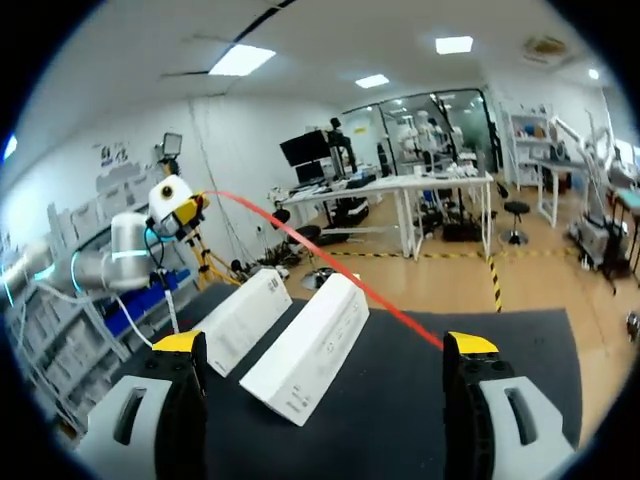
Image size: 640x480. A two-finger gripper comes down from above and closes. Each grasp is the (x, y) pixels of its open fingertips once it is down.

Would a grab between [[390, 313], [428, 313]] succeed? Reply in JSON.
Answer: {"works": false, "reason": "misses"}

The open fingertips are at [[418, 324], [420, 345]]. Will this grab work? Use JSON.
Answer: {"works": false, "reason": "slips"}

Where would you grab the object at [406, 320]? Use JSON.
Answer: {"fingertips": [[387, 324], [427, 325]]}

